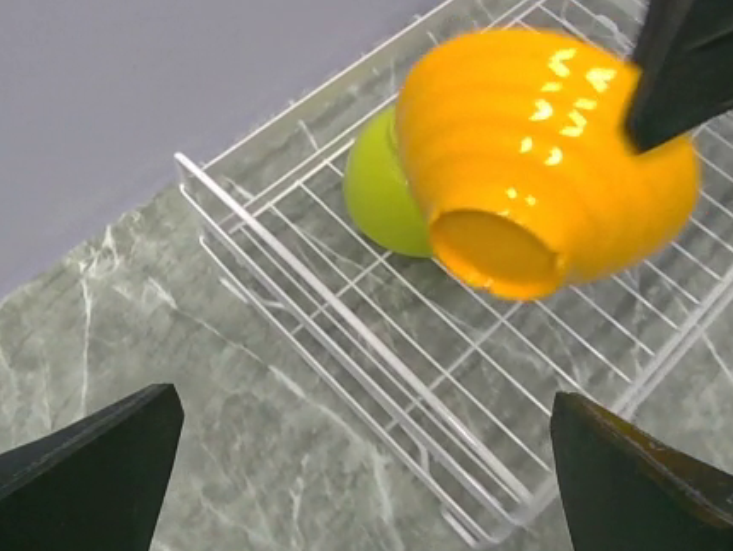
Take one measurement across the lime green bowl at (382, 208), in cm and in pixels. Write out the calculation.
Physical span ~ 8.2 cm
Edge pixels: (361, 129), (396, 251)
Span in the image = sqrt((396 - 361)**2 + (251 - 129)**2) = 127 px
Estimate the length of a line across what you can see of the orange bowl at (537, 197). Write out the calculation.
Physical span ~ 9.5 cm
Edge pixels: (506, 30), (590, 281)
Span in the image = sqrt((590 - 506)**2 + (281 - 30)**2) = 265 px
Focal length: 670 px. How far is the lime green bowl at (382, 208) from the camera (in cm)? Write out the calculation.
Depth = focal length * physical span / span in the image = 670 * 8.2 / 127 = 43.3 cm
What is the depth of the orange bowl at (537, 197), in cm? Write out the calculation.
Depth = focal length * physical span / span in the image = 670 * 9.5 / 265 = 24.0 cm
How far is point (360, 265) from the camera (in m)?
0.487
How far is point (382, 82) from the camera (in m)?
0.561
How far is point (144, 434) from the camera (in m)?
0.129
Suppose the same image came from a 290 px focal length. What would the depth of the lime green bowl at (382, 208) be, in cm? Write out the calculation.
Depth = focal length * physical span / span in the image = 290 * 8.2 / 127 = 18.7 cm
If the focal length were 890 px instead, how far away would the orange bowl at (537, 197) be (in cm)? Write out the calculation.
Depth = focal length * physical span / span in the image = 890 * 9.5 / 265 = 31.9 cm
